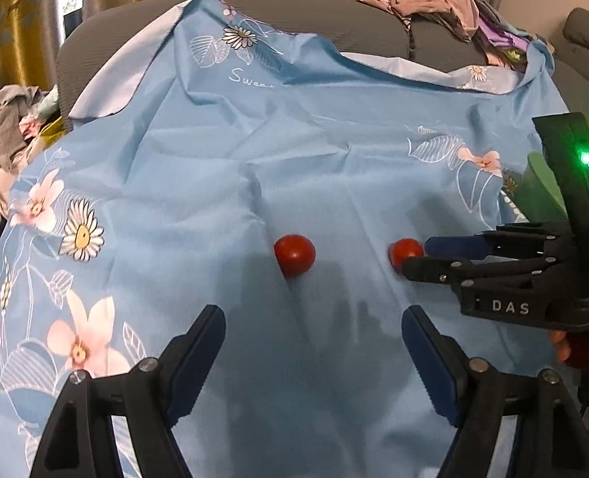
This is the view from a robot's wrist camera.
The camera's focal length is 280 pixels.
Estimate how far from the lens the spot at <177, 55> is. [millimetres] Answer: 344
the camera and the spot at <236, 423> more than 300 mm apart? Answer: no
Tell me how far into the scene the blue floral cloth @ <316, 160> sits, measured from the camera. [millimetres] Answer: 259
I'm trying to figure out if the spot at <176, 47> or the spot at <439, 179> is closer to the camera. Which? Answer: spot at <439, 179>
